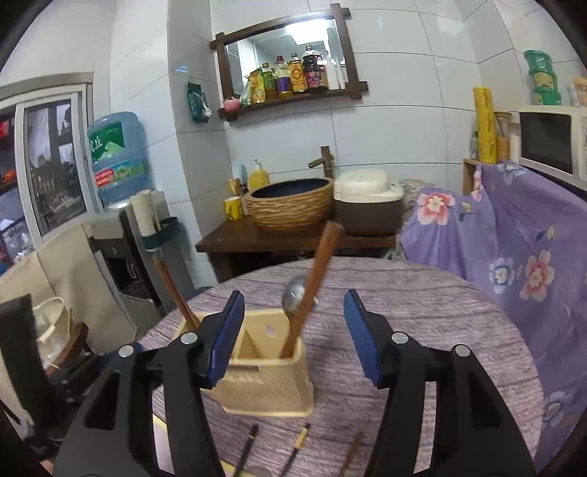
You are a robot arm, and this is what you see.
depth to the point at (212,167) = 41.0 inches
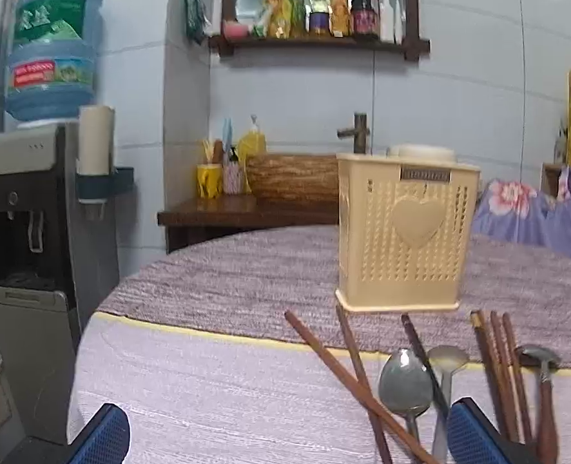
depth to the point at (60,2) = 30.3 inches
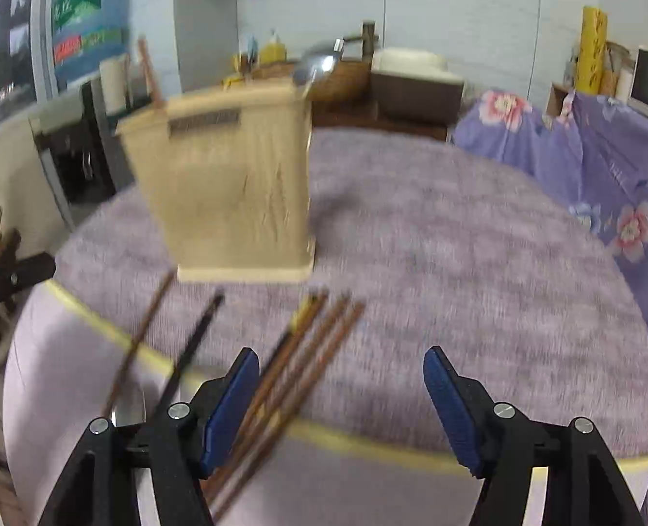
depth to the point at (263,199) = 8.1 inches
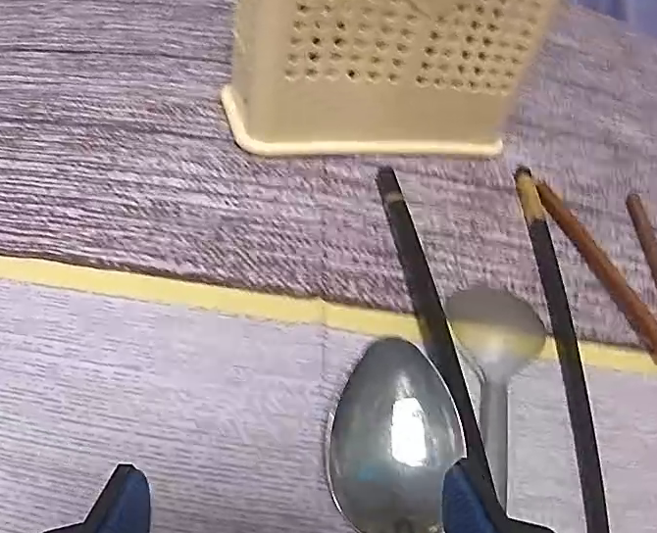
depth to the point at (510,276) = 8.8 inches
